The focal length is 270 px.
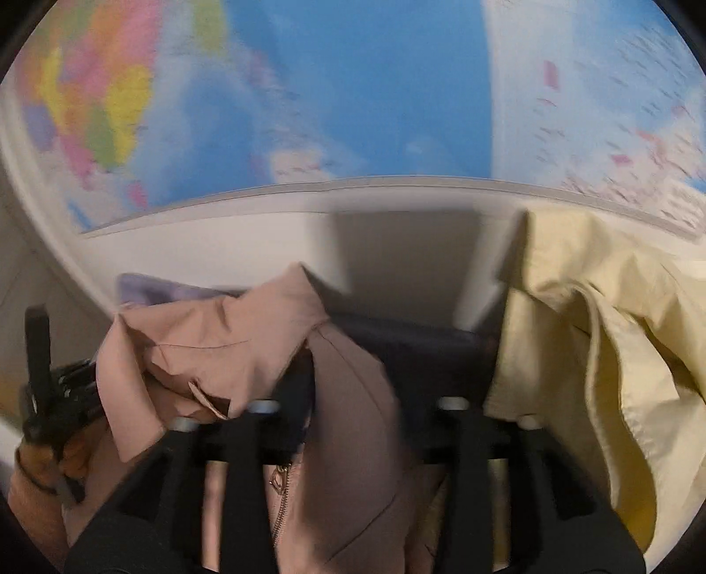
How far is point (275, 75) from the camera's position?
3.41 inches

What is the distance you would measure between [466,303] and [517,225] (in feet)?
0.226

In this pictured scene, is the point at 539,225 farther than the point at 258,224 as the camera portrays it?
No

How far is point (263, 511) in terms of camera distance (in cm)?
4.2

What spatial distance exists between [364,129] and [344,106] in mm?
13

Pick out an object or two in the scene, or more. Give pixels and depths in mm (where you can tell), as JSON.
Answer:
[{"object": "pale yellow garment", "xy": [596, 336]}, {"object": "coloured map", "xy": [309, 88], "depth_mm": 90}]

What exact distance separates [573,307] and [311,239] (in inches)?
5.84

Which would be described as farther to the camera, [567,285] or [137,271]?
[137,271]

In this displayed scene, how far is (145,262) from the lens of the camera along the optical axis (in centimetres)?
30.5

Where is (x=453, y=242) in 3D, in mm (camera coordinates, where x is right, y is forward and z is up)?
(51, 133, 27)

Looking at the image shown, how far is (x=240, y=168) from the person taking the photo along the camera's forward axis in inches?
5.41

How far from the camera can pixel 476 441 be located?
0.201 ft

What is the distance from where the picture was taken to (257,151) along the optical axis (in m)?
0.125

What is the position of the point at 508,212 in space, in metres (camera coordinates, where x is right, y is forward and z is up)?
(0.070, 0.106, 0.037)

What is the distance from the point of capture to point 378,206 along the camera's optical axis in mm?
132

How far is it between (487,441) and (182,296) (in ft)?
1.106

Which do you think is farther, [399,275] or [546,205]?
[399,275]

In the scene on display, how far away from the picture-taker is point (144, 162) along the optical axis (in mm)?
150
